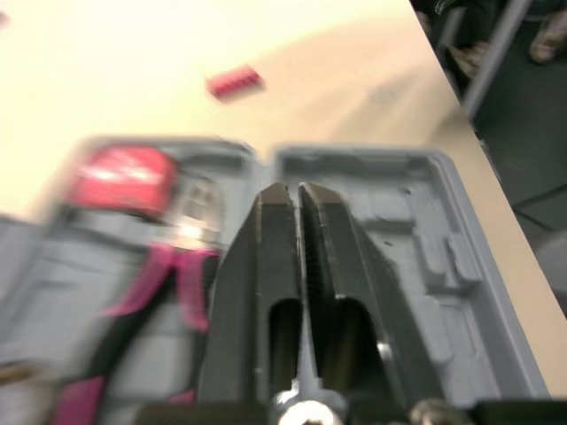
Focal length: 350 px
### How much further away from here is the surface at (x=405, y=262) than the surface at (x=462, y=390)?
1.6 in.

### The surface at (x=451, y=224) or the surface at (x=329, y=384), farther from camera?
The surface at (x=451, y=224).

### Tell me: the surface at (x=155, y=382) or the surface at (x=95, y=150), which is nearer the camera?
The surface at (x=155, y=382).

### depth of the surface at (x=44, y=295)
7.2 in.

